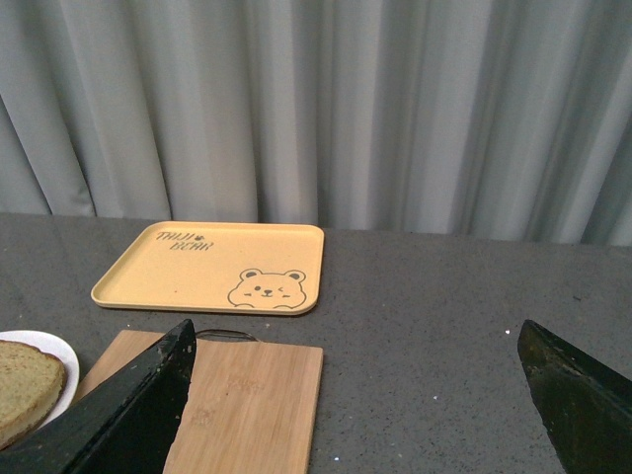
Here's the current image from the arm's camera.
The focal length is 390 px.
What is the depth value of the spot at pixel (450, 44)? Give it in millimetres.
563 mm.
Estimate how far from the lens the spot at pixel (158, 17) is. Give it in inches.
22.3 in.
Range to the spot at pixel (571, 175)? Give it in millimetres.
642 mm.
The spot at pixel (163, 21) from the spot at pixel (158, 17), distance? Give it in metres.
0.009 m.
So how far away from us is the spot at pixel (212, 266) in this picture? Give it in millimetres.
605 mm.
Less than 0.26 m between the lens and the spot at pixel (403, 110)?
No.
